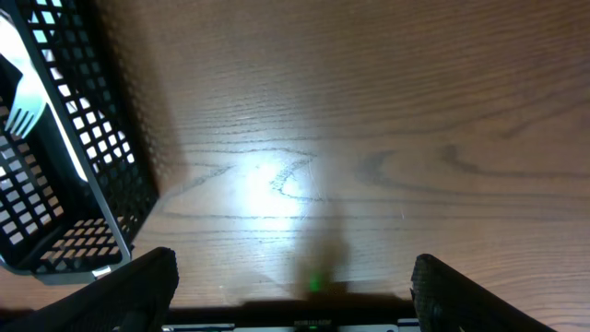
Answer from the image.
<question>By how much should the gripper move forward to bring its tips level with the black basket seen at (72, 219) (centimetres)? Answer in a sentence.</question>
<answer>The forward distance from the fingertips along the tool axis to the black basket seen at (72, 219) is 19.9 centimetres.</answer>
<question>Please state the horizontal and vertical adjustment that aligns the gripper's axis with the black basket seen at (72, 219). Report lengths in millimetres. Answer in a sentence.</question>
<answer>To center the black basket seen at (72, 219) on the tool axis, the gripper moves 244 millimetres left and 120 millimetres down.</answer>
